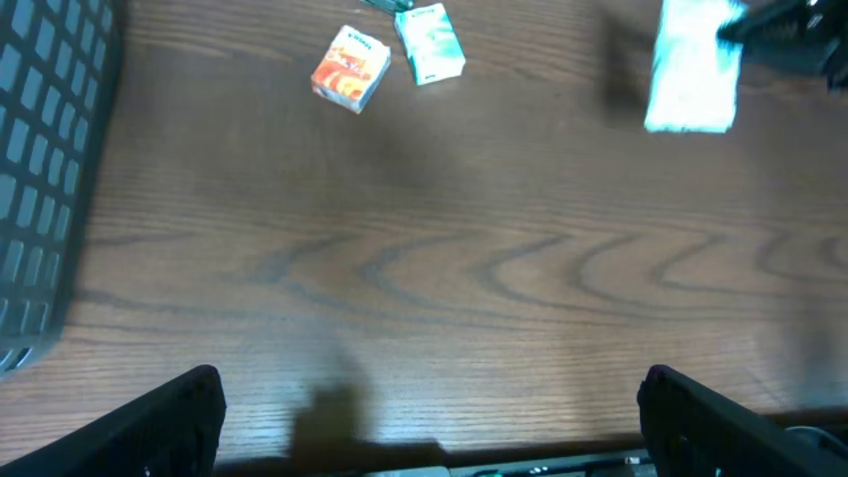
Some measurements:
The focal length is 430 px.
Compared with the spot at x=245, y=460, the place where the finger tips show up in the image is higher.
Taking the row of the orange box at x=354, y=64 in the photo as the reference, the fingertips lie below it.
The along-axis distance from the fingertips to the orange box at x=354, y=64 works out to 38.0 centimeters.
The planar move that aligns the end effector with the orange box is 7.0 centimeters to the left and 4.2 centimeters up.
